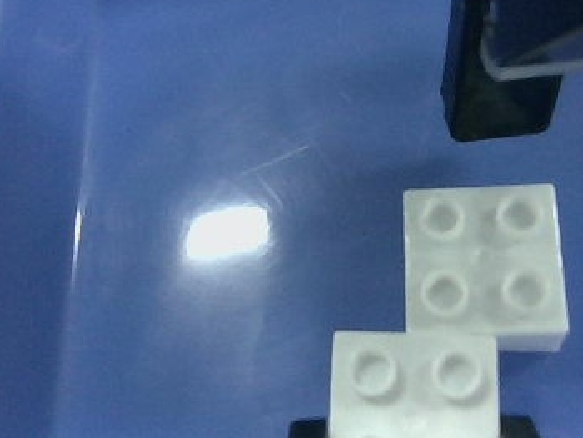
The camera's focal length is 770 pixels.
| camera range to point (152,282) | 0.191 m |
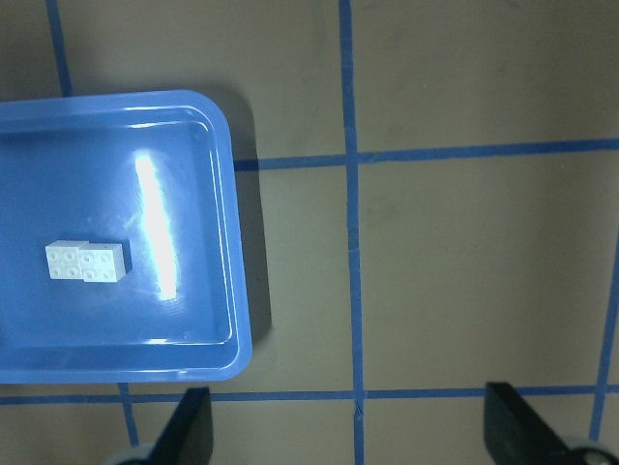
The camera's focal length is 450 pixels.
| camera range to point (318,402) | 0.465 m |
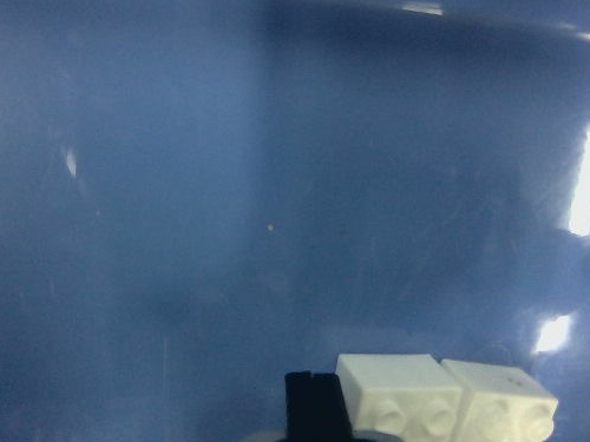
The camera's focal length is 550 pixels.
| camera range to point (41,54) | 0.124 m |
